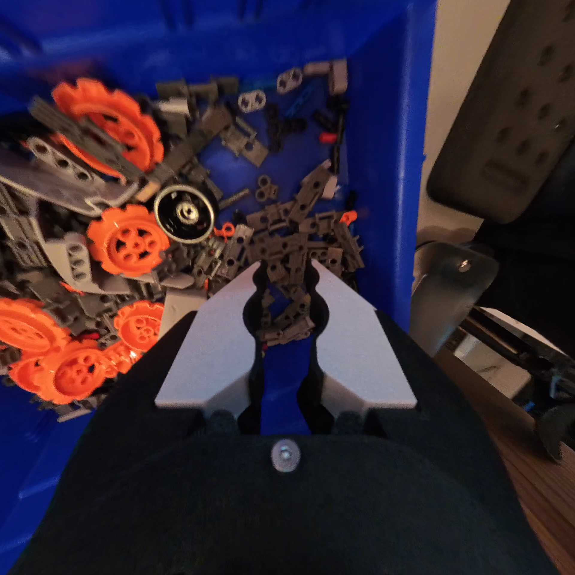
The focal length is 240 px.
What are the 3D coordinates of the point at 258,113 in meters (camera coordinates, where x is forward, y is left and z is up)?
(0.138, 0.016, 0.100)

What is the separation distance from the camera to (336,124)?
0.148 metres

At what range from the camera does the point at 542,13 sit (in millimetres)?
143

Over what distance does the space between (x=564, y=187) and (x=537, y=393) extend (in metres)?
0.270

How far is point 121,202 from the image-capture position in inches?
4.59

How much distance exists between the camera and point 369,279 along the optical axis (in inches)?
7.37

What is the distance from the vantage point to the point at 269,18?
87 mm

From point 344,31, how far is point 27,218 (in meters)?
0.165

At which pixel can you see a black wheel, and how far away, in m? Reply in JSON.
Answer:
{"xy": [186, 214], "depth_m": 0.134}

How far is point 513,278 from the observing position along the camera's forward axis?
22.7 centimetres

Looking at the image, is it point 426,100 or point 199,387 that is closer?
point 199,387

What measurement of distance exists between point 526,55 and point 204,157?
20.8 cm

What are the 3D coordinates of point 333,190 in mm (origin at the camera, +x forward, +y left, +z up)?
(163, -31, 65)

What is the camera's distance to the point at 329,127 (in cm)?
14.8

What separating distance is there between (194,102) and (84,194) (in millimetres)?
71

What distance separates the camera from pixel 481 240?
9.14 inches

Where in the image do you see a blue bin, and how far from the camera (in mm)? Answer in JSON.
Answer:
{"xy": [388, 155], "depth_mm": 130}

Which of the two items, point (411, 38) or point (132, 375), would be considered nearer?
point (132, 375)
